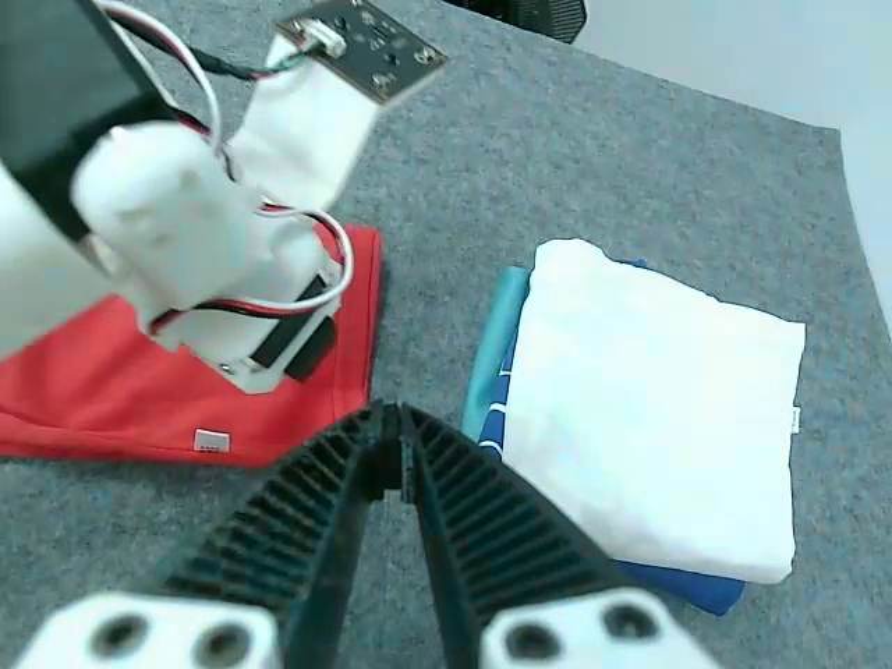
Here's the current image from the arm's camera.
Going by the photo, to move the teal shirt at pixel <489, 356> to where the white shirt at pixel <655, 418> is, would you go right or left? right
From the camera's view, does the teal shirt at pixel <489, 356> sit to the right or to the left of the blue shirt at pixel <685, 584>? left
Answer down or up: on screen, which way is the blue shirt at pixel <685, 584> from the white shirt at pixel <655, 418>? down
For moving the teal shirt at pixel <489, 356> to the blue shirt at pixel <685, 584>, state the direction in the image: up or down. down
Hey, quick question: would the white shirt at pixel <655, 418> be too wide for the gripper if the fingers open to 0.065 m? yes
